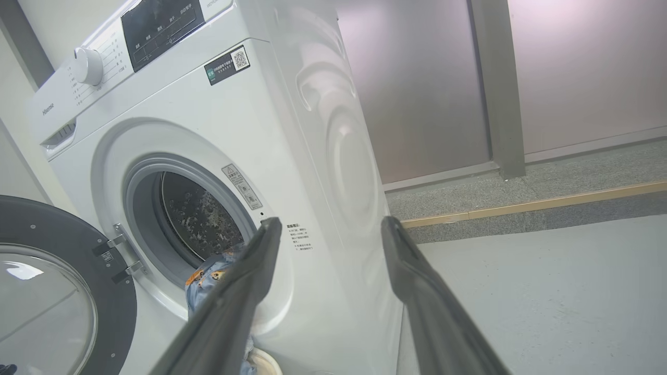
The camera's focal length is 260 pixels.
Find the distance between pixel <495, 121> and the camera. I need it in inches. Pixel <495, 121> sits about 39.6 in away.
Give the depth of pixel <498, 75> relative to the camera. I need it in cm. 93.4 cm from the camera.
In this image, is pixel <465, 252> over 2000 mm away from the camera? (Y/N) N
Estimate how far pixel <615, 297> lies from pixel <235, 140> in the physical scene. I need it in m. Best guess: 0.919 m.
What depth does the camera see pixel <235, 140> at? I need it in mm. The depth is 354 mm.
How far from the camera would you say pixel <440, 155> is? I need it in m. Pixel <440, 155> sits about 1.143 m away.
